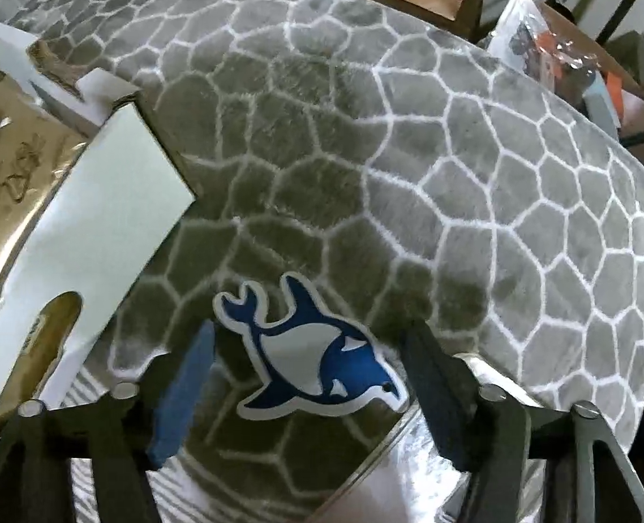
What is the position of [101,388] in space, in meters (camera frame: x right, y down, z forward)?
(-0.087, 0.053, 0.113)

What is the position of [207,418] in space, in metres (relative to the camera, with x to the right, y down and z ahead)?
(-0.041, 0.059, 0.114)

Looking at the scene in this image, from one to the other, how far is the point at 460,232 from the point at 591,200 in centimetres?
8.8

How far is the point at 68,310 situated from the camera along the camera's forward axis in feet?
0.293

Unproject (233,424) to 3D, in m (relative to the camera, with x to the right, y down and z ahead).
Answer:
(-0.031, 0.060, 0.114)

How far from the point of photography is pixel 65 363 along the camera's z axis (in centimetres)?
10.1

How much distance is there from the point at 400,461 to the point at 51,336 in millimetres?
129

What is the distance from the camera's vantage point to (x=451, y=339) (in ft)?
0.408

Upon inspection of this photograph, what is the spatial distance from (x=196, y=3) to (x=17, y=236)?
7.28 inches

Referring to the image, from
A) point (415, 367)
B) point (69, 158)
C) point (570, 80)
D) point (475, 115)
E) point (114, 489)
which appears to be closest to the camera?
point (114, 489)

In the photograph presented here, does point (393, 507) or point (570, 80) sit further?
point (570, 80)

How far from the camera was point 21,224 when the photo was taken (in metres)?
0.064

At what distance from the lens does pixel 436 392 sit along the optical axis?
8.7cm

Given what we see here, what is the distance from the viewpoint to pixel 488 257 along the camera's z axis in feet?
0.434

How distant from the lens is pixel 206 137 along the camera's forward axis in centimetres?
14.0

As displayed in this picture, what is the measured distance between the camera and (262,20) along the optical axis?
0.158 meters

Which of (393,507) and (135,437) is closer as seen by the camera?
(135,437)

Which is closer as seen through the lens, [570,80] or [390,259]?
[390,259]

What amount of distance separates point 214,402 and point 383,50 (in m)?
0.180

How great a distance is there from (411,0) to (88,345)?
1.864 feet

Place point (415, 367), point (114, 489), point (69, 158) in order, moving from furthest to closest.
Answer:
point (415, 367)
point (69, 158)
point (114, 489)

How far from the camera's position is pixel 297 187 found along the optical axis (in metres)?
0.136

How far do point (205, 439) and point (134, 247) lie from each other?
7.4 cm
